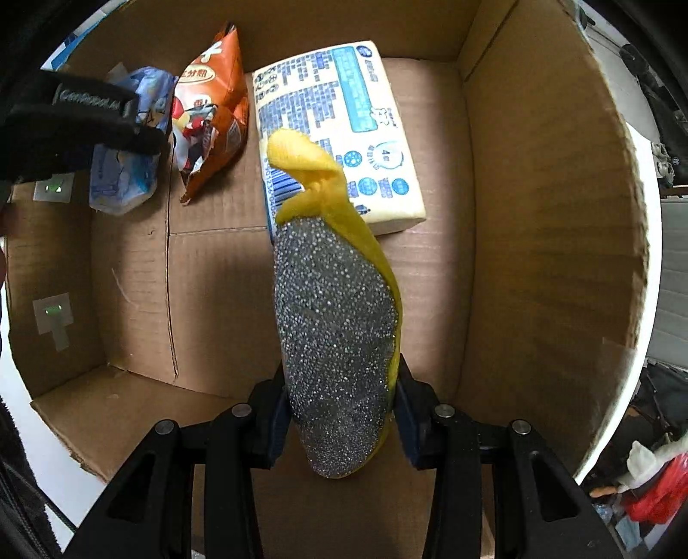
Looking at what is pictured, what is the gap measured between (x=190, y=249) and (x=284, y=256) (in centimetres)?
12.3

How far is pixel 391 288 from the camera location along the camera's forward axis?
0.249 ft

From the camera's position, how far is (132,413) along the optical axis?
0.136 meters

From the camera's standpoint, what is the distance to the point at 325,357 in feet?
0.256

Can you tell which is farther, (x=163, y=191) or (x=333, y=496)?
(x=163, y=191)

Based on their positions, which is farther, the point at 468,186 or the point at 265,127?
the point at 468,186

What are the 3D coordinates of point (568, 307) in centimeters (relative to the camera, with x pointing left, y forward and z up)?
(-7.8, 6.7, -0.5)

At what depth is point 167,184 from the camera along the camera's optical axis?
14.8 centimetres

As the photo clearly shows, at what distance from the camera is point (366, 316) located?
0.076 m

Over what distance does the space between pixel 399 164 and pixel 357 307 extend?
59 millimetres

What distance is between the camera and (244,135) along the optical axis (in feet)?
0.433

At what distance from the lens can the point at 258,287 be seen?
15.6cm

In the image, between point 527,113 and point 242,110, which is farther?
point 242,110

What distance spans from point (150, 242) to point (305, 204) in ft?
0.540

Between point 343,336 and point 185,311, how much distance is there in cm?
14.2

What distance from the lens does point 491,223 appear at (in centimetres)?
12.2

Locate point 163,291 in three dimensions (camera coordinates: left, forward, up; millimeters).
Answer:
(133, 163, 1)

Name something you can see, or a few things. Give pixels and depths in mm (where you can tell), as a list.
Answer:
- box walls (546, 214): 77 mm
- tissue pack (339, 137)
- grey dotted sole (336, 326): 75 mm
- blue pack (125, 171)
- box floor (214, 293): 159 mm
- orange bag (211, 115): 96 mm
